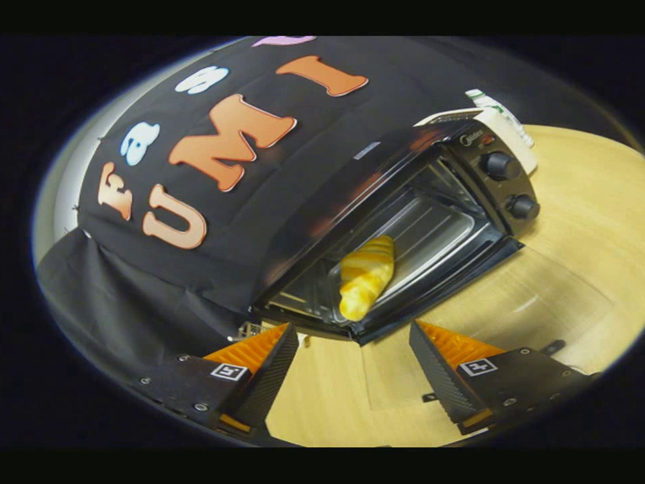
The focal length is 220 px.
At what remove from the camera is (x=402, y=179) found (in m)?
0.171

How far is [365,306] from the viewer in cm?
25.8

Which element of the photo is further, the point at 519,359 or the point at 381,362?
the point at 381,362

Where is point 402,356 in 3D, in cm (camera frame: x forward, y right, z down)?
(25.4, 10.8, 18.5)

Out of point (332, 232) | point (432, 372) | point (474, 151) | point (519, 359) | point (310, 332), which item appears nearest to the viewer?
point (519, 359)

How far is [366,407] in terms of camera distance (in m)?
0.233

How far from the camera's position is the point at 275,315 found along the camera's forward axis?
0.880ft

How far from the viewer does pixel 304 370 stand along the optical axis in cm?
41.3

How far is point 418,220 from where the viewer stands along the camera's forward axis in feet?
0.966

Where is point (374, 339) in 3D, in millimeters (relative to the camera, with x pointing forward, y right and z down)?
(290, 74, 167)

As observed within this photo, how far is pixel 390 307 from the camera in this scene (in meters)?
0.269

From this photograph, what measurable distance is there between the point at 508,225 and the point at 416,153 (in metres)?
0.129

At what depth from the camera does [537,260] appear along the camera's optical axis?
164mm

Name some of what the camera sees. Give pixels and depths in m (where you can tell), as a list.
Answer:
- wooden table (588, 222)
- yellow croissant (367, 275): 0.263 m
- white container (488, 101)
- black toaster oven (426, 168)
- metal tray (433, 236): 0.247 m

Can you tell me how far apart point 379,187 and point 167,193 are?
83.6cm

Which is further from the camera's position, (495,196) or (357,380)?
(357,380)

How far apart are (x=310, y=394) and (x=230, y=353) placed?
0.374 meters

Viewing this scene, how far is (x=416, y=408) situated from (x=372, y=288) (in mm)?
197
